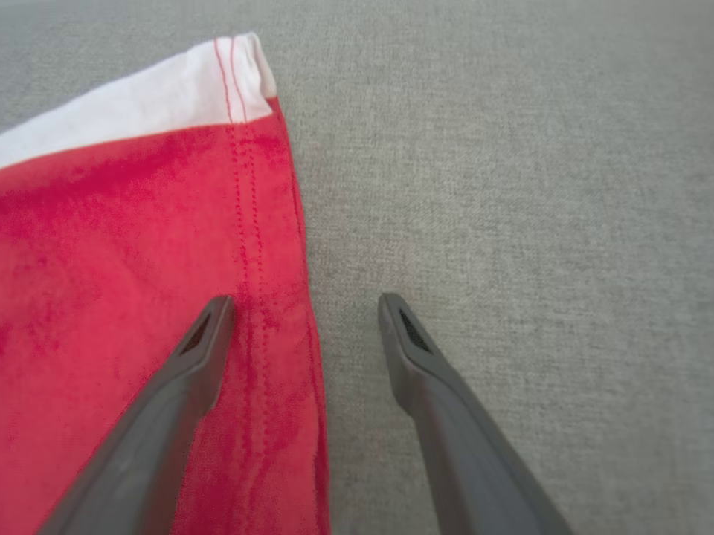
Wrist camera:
What depth does the camera see point (602, 498) at?
A: 9.1 centimeters B: 15.8 centimeters
A
When you look at this picture and think about how far things are from the camera, which would you say is nearer, point (607, 332) or point (458, 389)?
A: point (458, 389) B: point (607, 332)
A
Is the distance from the camera to point (126, 50) greater than the distance to point (660, 445)?
A: Yes B: No
A
Which one's nearer, point (134, 51) or point (263, 256)?
A: point (263, 256) B: point (134, 51)
A
